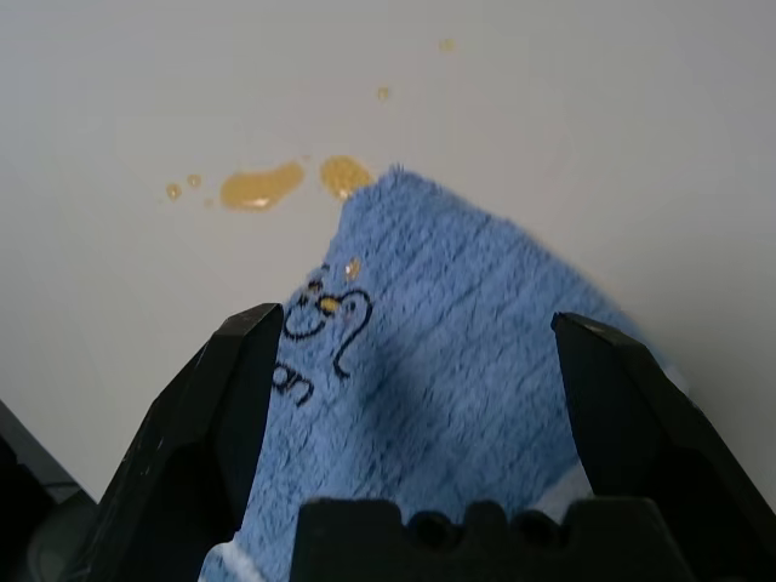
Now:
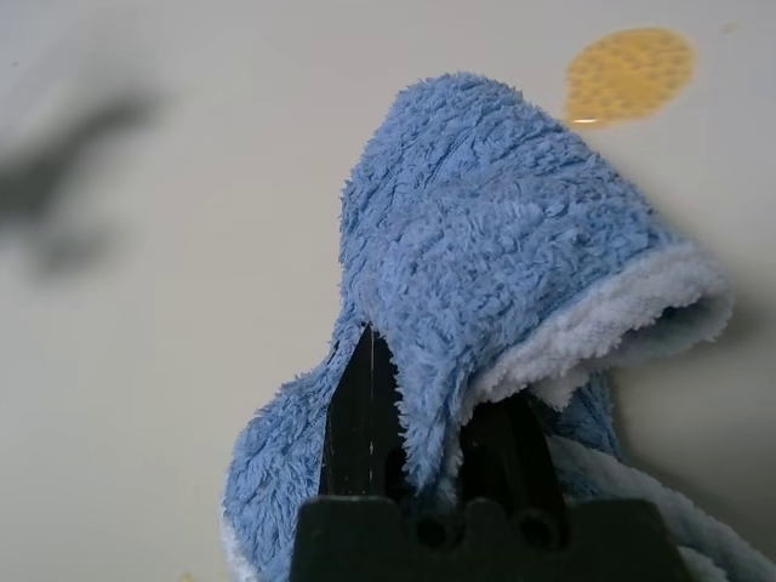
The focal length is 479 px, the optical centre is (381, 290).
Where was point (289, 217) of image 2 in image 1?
out of view
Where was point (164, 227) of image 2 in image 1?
out of view
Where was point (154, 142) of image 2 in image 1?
out of view
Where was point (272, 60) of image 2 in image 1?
out of view
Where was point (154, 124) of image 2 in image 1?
out of view
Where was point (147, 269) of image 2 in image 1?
out of view
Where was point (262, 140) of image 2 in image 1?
out of view
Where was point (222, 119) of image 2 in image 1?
out of view
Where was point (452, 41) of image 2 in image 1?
out of view
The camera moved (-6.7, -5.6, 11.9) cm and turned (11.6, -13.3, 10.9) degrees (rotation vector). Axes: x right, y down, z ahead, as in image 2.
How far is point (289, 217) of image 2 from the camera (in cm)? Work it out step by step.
Same point in image 1: out of view, so can't triangulate
Depth by eye: about 19.5 cm
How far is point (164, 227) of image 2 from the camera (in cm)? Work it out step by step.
Same point in image 1: out of view, so can't triangulate
Depth by eye: about 23.1 cm
